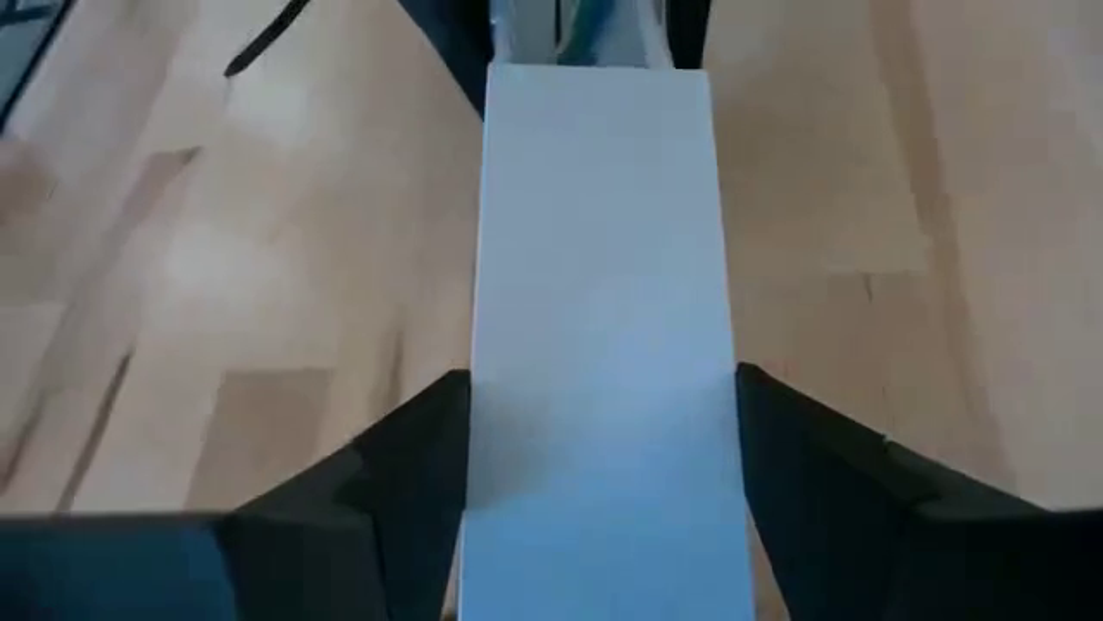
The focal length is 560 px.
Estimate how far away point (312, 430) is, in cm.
17.4
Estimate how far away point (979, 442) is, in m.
0.130
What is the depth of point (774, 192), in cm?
16.9
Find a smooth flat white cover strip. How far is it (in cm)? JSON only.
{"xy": [600, 311], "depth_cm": 10.1}
